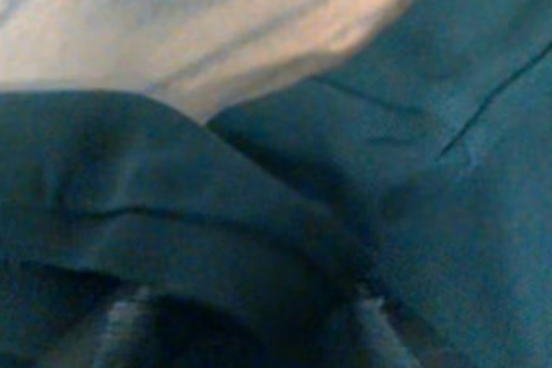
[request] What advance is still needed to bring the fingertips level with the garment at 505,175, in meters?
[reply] 0.036m or so.
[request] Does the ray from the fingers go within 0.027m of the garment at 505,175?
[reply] No.
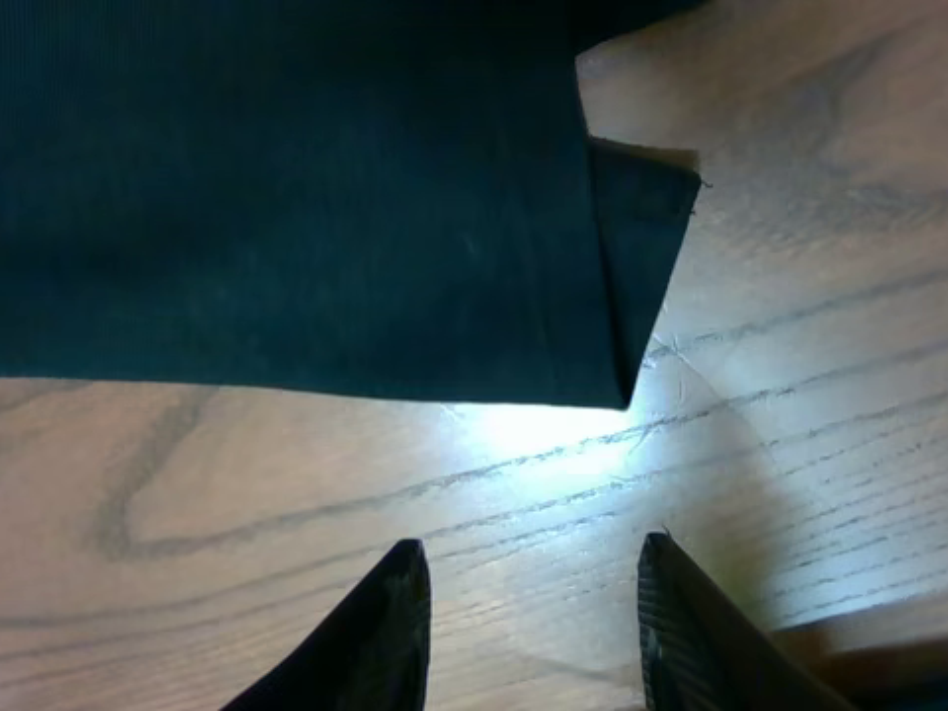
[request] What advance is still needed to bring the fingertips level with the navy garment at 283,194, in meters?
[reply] 0.079m or so.
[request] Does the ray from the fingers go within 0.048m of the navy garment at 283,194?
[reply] No.
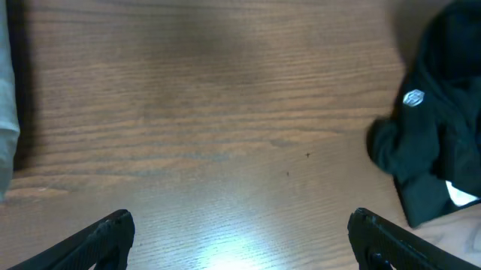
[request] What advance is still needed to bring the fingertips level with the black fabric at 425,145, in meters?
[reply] 0.229m or so.
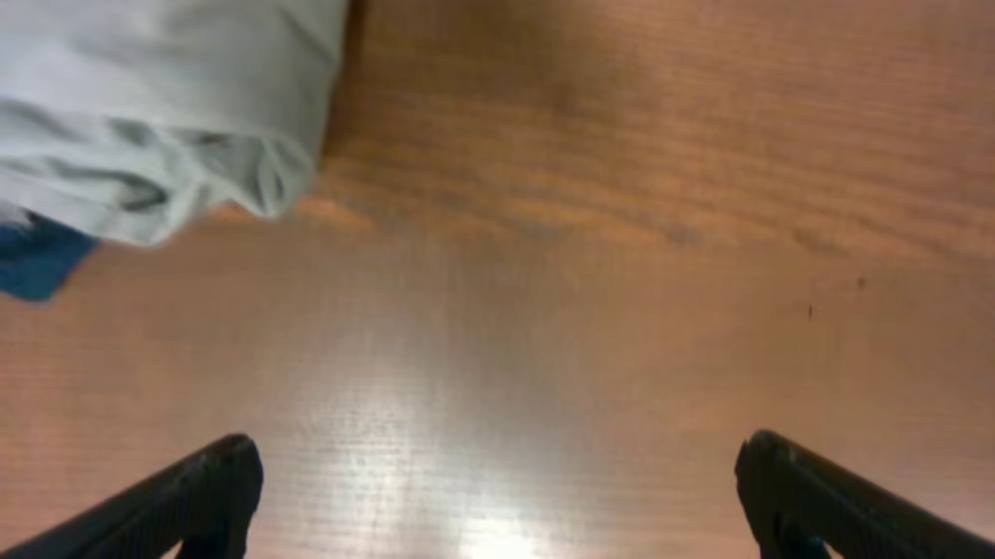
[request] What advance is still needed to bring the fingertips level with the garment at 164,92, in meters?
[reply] 0.102m or so.
